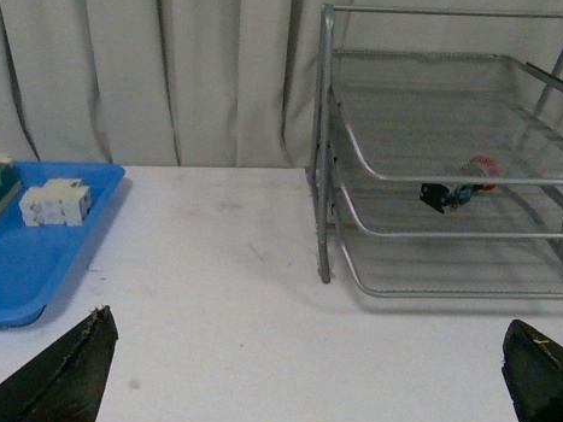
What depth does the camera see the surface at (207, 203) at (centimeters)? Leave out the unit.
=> 66.6
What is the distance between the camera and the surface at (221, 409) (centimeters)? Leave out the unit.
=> 37.9
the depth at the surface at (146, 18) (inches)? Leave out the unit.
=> 24.1
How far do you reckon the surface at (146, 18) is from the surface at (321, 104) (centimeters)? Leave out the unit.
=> 25.7
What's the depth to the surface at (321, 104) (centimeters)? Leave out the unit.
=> 56.6
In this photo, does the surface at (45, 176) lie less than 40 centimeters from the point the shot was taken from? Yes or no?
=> no
